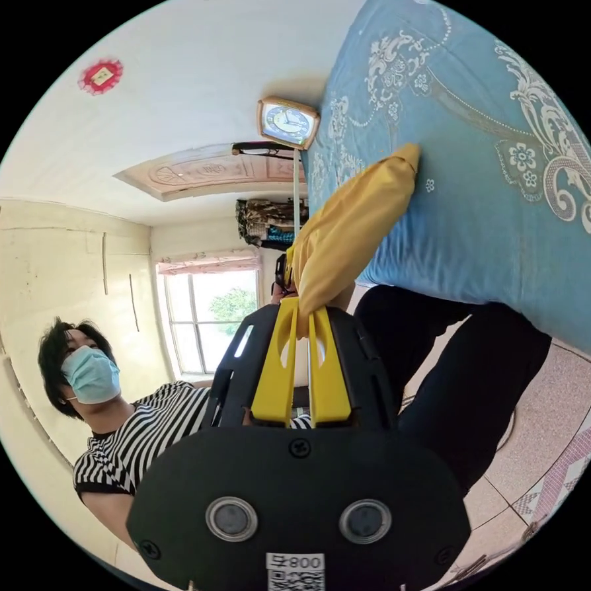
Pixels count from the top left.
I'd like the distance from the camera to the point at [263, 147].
Approximately 132.7 cm.
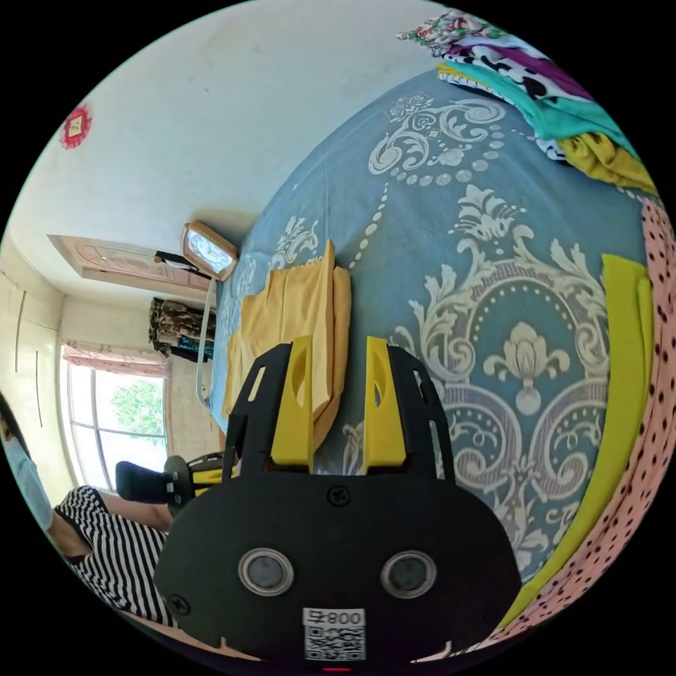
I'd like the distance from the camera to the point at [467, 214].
Approximately 16.0 cm.
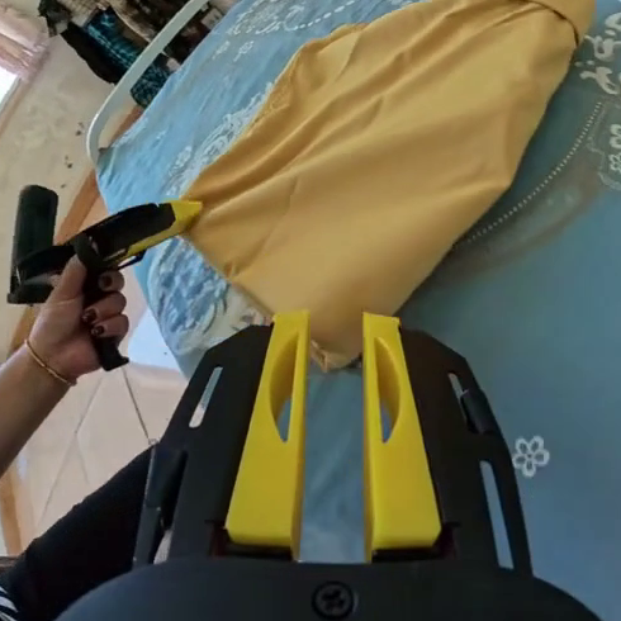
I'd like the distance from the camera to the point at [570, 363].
Approximately 19.5 cm.
